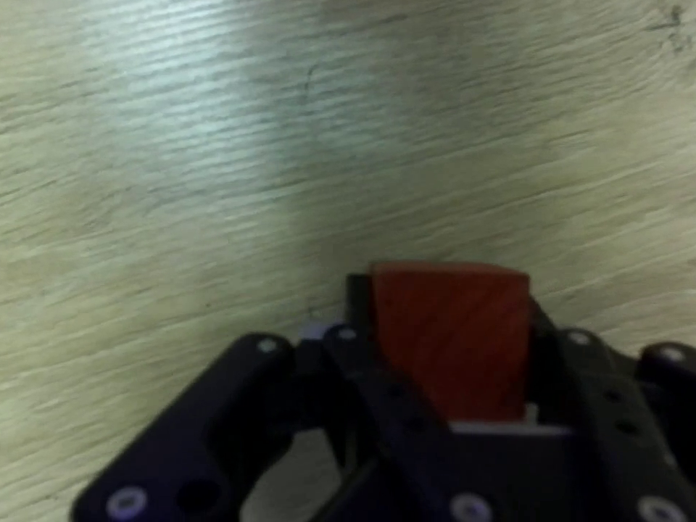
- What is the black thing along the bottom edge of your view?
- Your gripper
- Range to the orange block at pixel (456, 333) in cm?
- 13.8 cm
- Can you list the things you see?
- A block, your gripper, a tabletop
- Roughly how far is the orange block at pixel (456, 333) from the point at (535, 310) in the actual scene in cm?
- 2.5 cm
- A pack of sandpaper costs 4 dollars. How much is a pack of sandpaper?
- 4 dollars
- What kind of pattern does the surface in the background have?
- Wood grain
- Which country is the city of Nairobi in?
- Nairobi is in Kenya.
